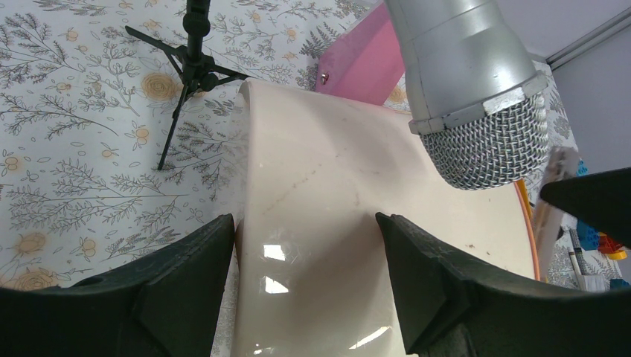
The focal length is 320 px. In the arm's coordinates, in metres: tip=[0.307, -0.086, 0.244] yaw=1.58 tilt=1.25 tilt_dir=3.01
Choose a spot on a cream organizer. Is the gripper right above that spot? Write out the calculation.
Cream organizer: at (335, 186)
Spot straight below the gripper: (312, 222)
Gap right in the picture ≈ 0.007 m
Gap up in the picture ≈ 0.014 m
Picture right, in the arm's axes = (cos(yaw), sin(yaw)) = (cos(1.58), sin(1.58)) = (-0.009, 1.000)
Picture up, in the arm's axes = (-sin(yaw), cos(yaw)) = (-1.000, -0.009)
Move = gap right × picture right + gap up × picture up = 0.007 × (-0.009, 1.000) + 0.014 × (-1.000, -0.009) = (-0.014, 0.007) m
Goal = tip + move = (0.307, -0.086) + (-0.014, 0.007) = (0.293, -0.079) m
Length of the move = √((-0.014)² + 0.007²) = 0.016 m
Lined up (within 0.02 m)? 0.016 < 0.02, so yes
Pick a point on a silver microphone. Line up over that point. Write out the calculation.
Silver microphone: at (469, 89)
Spot straight below the gripper: (312, 222)
Gap right in the picture ≈ 0.028 m
Gap up in the picture ≈ 0.032 m
Picture right, in the arm's axes = (cos(yaw), sin(yaw)) = (cos(1.58), sin(1.58)) = (-0.009, 1.000)
Picture up, in the arm's axes = (-sin(yaw), cos(yaw)) = (-1.000, -0.009)
Move = gap right × picture right + gap up × picture up = 0.028 × (-0.009, 1.000) + 0.032 × (-1.000, -0.009) = (-0.032, 0.028) m
Goal = tip + move = (0.307, -0.086) + (-0.032, 0.028) = (0.275, -0.058) m
Length of the move = √((-0.032)² + 0.028²) = 0.043 m
Already lined up (within 0.02 m)? 0.043 ≥ 0.02, so no
